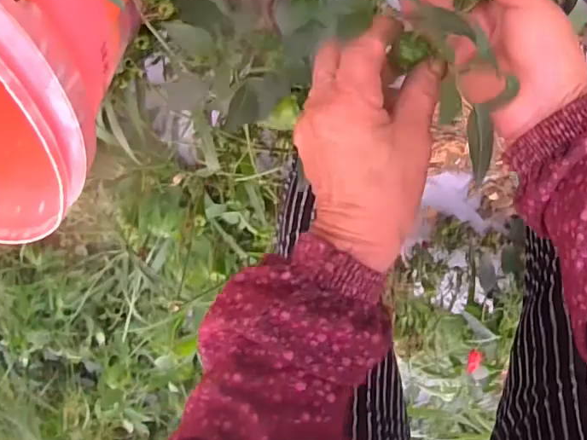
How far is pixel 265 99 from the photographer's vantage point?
0.35 metres

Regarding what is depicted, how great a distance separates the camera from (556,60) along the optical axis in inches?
9.32

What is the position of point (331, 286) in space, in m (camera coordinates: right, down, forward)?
(0.019, 0.034, 0.270)

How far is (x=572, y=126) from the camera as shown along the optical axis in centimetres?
23.7

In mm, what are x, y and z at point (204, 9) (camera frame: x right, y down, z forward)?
(-74, -155, 375)

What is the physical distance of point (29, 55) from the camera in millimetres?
311

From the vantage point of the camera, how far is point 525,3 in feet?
0.78

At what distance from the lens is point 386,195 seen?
264 millimetres

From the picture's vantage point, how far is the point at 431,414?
1578mm

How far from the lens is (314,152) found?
28.1 cm

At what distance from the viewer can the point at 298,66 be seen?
32.4 cm

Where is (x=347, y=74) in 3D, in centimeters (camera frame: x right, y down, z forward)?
(2.7, -7.4, 26.2)
